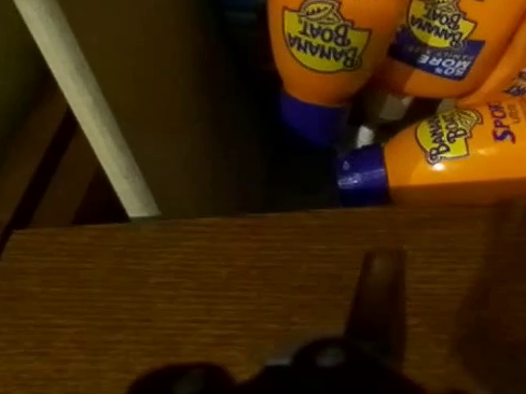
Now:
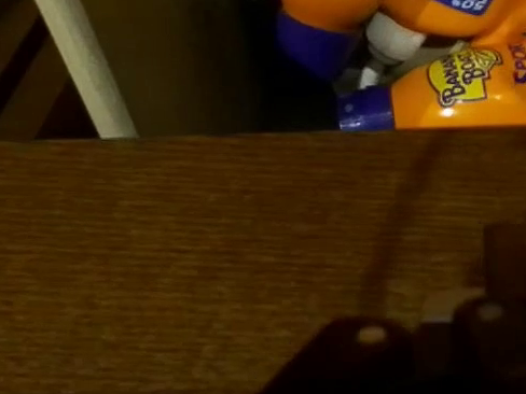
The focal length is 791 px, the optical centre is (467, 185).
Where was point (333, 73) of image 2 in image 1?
[331, 139]
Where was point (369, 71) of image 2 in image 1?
[365, 129]
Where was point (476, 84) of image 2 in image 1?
[460, 143]
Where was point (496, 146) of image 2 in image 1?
[463, 219]
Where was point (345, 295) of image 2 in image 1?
hidden
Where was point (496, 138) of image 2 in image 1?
[463, 211]
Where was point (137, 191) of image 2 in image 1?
[162, 268]
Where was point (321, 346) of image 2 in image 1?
on the gripper
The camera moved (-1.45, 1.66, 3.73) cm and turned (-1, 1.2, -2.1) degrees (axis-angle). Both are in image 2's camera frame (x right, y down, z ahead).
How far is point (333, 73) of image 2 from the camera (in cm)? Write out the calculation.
In image 1: (331, 139)
Lens distortion: small
With the camera's turn undone = (331, 139) rotated by (1, -1.2, 2.1) degrees = (316, 120)
Disparity in y = 120 − 73 = 47 px
Pixels from centre = 120 − 185 = -65 px
Depth = (focal length × move down − pixels from centre × move ahead) / disparity = (791 × 1.66 − (-65) × 3.73) / 47 = (1313.06 − (-242.45)) / 47 = 1555.51 / 47 = 33.1 cm
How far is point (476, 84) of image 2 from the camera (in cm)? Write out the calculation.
In image 1: (460, 143)
Lens distortion: small
With the camera's turn undone = (460, 143) rotated by (1, -1.2, 2.1) degrees = (445, 129)
Disparity in y = 129 − 84 = 45 px
Pixels from centre = 129 − 185 = -56 px
Depth = (focal length × move down − pixels from centre × move ahead) / disparity = (791 × 1.66 − (-56) × 3.73) / 45 = (1313.06 − (-208.88)) / 45 = 1521.94 / 45 = 33.8 cm
